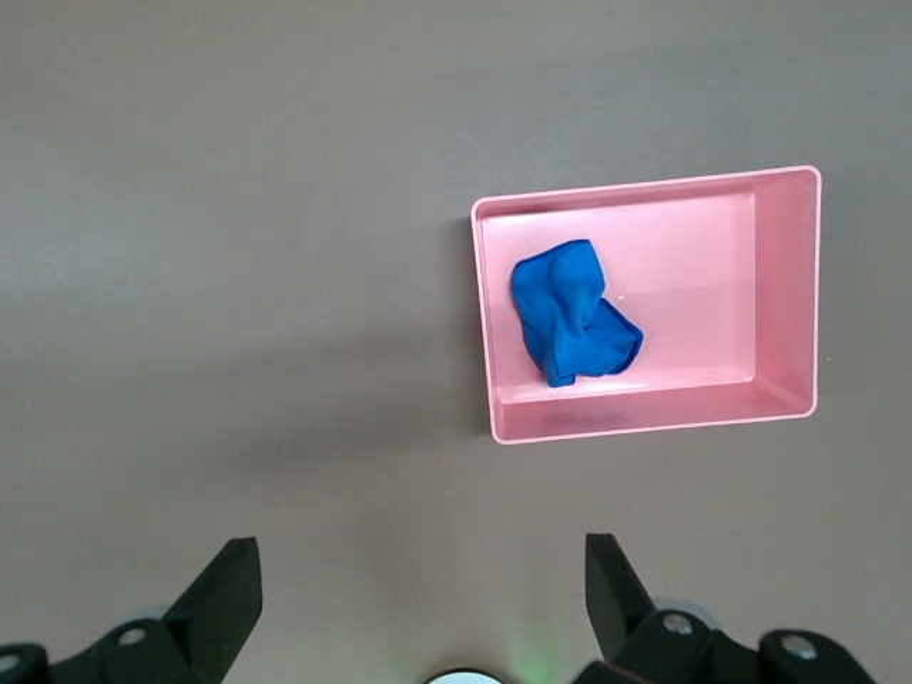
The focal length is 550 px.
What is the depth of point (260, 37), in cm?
57.1
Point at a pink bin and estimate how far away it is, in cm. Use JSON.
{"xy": [787, 299], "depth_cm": 55.7}
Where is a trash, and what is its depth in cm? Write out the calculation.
Pixel: (570, 312)
Edges: (547, 251), (599, 375)
Span in the image = sqrt((599 - 547)^2 + (375 - 251)^2) = 134 px
Actual span: about 14.5 cm
Distance = focal length * actual span / span in the image = 550 * 14.5 / 134 = 59.5 cm
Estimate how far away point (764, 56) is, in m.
0.561
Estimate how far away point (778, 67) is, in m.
0.563
